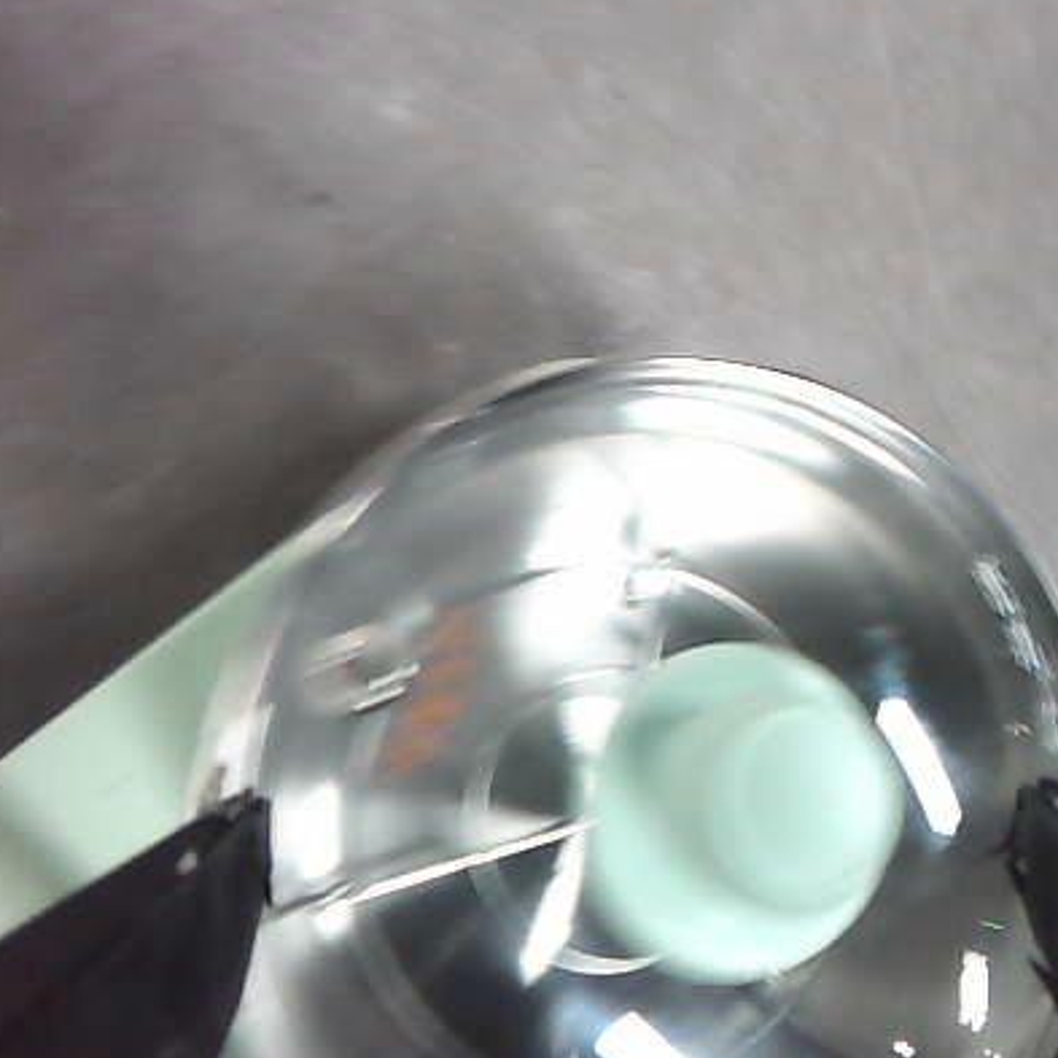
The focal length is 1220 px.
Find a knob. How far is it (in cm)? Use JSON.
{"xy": [741, 808], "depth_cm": 16.5}
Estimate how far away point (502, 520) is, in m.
0.211
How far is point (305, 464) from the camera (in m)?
0.343
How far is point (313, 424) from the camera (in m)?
0.346
